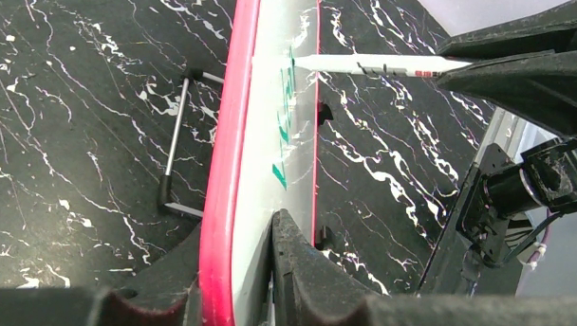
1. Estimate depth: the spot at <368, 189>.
47.5 cm
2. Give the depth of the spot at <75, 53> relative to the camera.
34.3 cm
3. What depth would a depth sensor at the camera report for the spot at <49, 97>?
31.6 cm
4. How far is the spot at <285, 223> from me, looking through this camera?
12.3 cm
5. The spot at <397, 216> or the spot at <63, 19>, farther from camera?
the spot at <397, 216>
